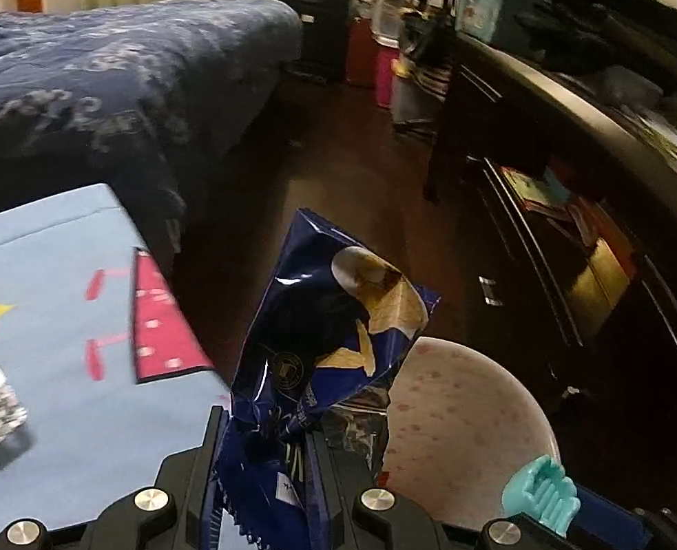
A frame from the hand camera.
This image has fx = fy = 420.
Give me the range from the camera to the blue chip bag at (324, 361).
roughly 0.114 metres

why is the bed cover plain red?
It isn't red or plain, the bed cover is dark blue with a lighter pattern.

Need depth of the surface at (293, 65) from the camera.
roughly 2.522 metres

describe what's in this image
A gripper holds a crumpled dark blue snack wrapper in a bedroom, with a bed at the upper left, a light blue surface at the lower left, a round speckled bin below and an open drawer in dark furniture on the right.

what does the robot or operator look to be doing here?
It looks like a snack wrapper is being thrown away into the round bin.

